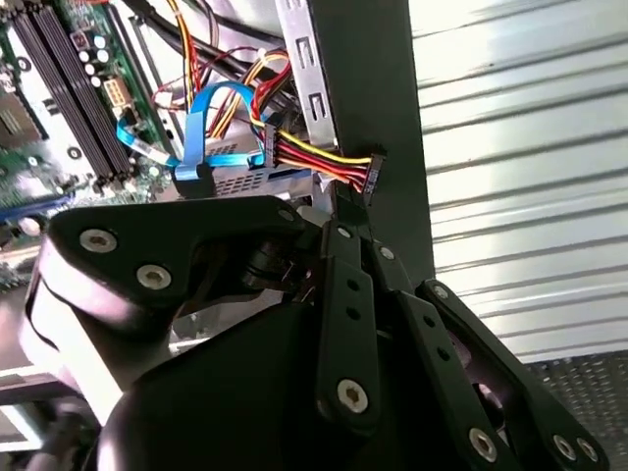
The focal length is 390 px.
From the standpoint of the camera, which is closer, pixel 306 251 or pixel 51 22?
pixel 306 251

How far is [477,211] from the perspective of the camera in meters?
0.391

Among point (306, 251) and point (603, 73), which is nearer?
point (306, 251)

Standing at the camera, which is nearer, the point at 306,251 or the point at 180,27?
the point at 306,251

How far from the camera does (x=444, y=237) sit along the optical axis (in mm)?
410

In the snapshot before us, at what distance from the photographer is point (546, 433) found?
82 millimetres

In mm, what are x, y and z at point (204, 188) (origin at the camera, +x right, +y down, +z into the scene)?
(-42, -17, 150)

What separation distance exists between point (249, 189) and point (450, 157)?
0.213 metres

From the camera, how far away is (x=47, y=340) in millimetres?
77

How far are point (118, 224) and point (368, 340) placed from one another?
56 mm

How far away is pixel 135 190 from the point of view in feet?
1.184

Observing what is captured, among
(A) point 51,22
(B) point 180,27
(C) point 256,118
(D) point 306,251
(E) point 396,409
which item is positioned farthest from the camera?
(A) point 51,22

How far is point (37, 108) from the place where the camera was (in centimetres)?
32.2

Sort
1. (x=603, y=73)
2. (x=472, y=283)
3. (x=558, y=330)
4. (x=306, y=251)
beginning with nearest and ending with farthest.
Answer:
1. (x=306, y=251)
2. (x=603, y=73)
3. (x=472, y=283)
4. (x=558, y=330)

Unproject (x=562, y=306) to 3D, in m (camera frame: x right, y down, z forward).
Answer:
(0.295, 0.086, 0.454)

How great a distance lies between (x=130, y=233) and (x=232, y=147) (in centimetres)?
24.1

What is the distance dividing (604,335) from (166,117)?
1.831ft

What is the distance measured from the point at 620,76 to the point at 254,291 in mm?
374

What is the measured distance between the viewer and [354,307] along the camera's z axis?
0.087 m

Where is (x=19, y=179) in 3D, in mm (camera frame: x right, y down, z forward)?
(-273, -51, 356)

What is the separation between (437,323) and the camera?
0.096 m

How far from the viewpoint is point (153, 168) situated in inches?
13.63

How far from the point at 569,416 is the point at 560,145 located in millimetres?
333
